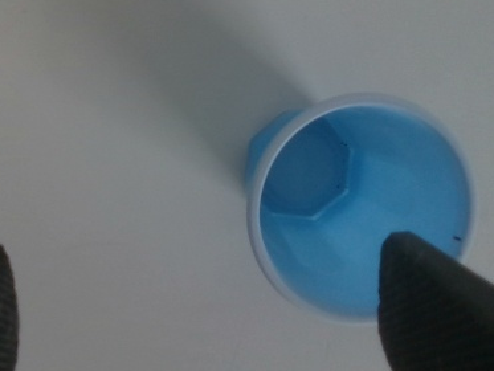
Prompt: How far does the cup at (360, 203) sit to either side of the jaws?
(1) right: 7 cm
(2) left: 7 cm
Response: 1

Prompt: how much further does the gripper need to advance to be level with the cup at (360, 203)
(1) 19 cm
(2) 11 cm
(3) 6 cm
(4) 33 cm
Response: 2

